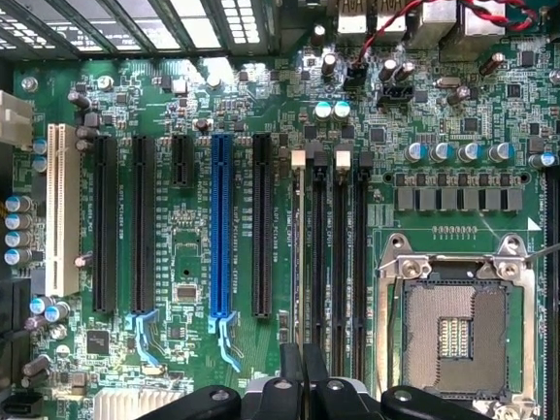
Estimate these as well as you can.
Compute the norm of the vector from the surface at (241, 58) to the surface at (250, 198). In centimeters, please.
Roughly 7.3 cm.

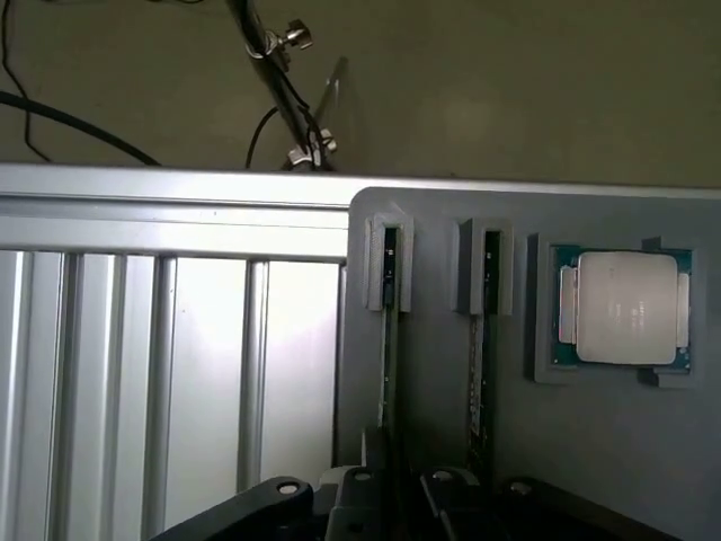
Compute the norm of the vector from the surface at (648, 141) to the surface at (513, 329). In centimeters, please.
Roughly 113.2 cm.

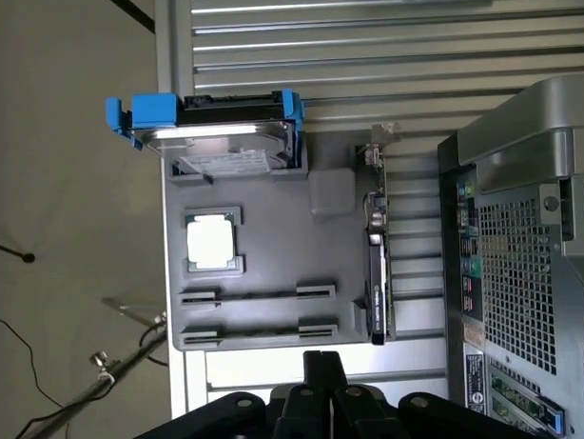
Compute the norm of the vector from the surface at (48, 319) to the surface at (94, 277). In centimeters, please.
Roughly 20.6 cm.

